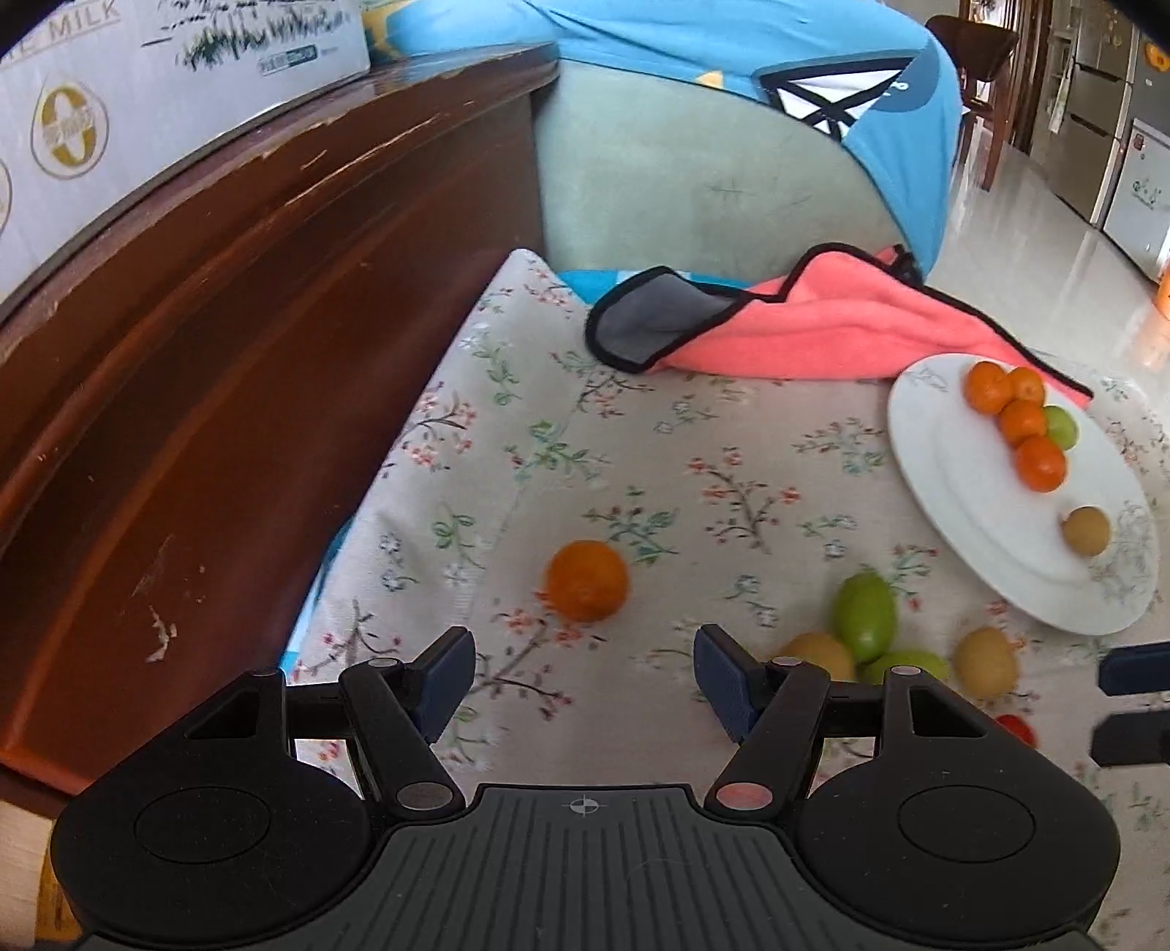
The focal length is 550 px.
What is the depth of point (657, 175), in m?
0.345
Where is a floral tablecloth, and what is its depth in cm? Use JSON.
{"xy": [659, 454], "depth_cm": 26.6}
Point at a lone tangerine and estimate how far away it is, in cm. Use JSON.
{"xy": [587, 580], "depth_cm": 19.6}
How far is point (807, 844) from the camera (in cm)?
5.0
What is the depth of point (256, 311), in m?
0.142
